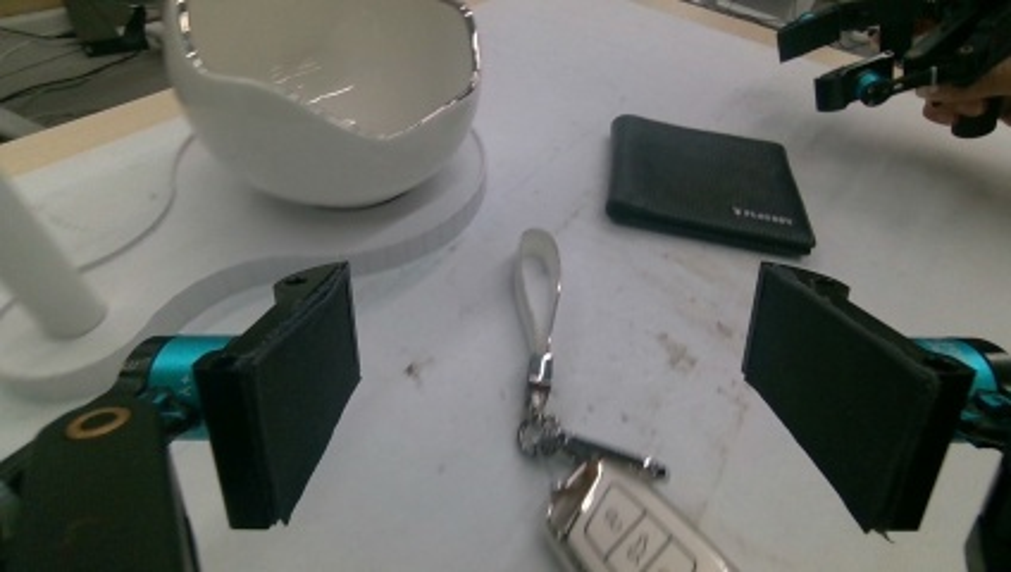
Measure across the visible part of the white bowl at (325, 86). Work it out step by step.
Real size ≈ 11.8 cm
Opposite edges: (182, 103), (475, 103)
Size in the image = 475 − 182 = 293 px
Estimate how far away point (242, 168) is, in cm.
21.7
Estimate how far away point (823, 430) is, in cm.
8.1
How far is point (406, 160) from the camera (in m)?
0.221
